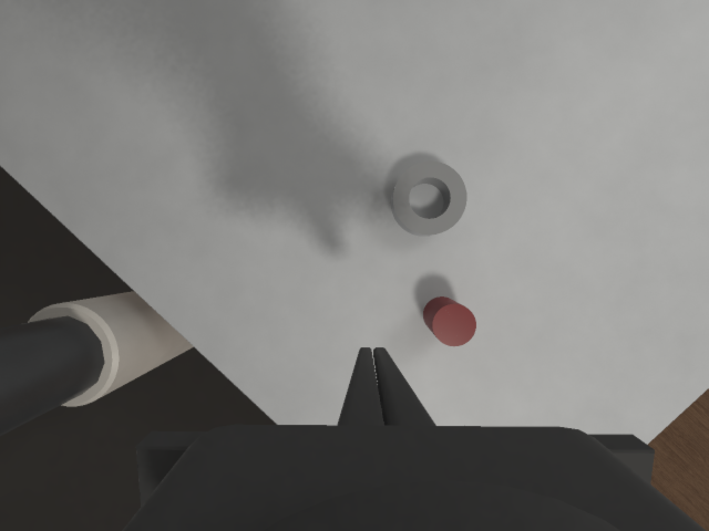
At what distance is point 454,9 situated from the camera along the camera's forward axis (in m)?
0.222

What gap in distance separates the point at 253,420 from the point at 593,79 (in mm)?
758

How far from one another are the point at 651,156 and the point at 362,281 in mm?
257

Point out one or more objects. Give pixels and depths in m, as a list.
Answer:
- cylinder (449,321): 0.200 m

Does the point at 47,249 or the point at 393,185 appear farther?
the point at 47,249

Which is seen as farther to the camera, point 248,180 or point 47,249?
point 47,249

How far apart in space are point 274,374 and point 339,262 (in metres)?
0.116

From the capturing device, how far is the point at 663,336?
0.226 metres

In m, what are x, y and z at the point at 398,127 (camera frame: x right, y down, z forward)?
(0.037, -0.116, 0.228)

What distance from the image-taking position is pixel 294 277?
0.778 feet

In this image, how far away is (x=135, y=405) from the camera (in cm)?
44.9

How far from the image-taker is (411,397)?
0.302 ft

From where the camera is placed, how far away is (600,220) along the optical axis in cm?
22.4

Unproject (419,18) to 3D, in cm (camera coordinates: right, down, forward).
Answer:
(5.3, -20.4, 22.3)

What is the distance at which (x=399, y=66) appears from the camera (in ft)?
0.740

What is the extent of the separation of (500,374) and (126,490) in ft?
1.605

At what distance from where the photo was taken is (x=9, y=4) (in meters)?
0.237
